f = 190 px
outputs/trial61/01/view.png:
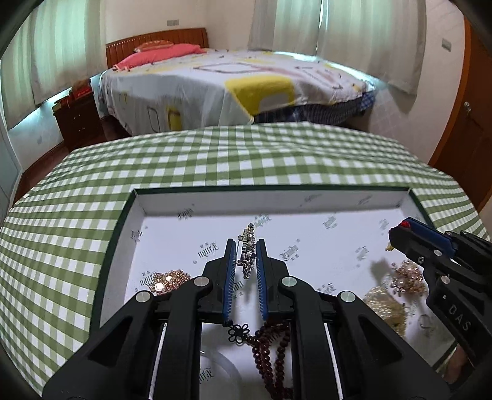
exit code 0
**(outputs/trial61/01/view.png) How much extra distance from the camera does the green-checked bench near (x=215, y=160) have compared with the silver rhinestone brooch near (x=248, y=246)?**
12.0 cm

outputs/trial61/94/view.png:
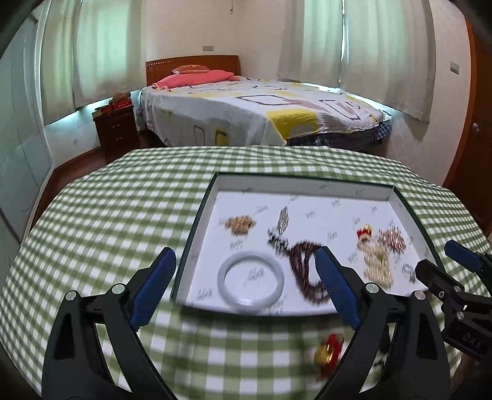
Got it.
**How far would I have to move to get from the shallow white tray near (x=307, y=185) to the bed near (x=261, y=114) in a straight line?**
29.2 cm

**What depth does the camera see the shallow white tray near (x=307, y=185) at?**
28.9 cm

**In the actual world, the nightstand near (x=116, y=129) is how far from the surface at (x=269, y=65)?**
190.4 cm

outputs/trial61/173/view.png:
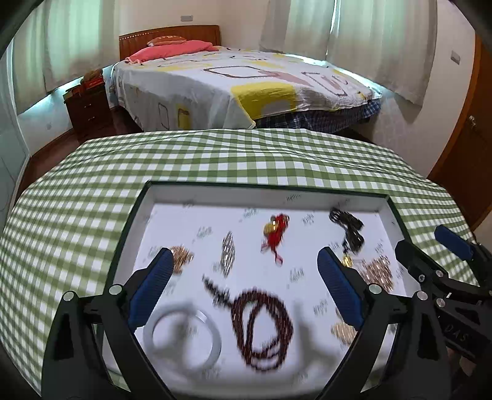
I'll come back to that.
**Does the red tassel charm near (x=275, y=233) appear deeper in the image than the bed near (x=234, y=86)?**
no

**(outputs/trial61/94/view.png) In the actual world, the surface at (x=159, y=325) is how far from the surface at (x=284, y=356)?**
12.0 cm

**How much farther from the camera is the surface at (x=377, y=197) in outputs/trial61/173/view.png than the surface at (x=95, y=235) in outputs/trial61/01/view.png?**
6.1 cm

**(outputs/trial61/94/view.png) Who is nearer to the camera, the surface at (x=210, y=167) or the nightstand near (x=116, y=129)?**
the surface at (x=210, y=167)

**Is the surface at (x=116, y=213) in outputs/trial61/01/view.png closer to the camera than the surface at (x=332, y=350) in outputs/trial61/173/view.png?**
no

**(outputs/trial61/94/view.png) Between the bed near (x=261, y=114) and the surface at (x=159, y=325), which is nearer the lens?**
the surface at (x=159, y=325)

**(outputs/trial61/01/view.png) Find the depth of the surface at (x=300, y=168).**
22.9 cm

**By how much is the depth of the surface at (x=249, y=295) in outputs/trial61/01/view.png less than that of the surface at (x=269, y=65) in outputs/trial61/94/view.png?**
179.9 cm

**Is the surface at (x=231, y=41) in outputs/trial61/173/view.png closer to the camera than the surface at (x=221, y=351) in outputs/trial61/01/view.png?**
no

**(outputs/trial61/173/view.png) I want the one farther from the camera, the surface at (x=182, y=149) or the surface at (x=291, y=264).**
the surface at (x=182, y=149)

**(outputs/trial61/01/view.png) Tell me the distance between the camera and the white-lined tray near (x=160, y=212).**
17.8 cm

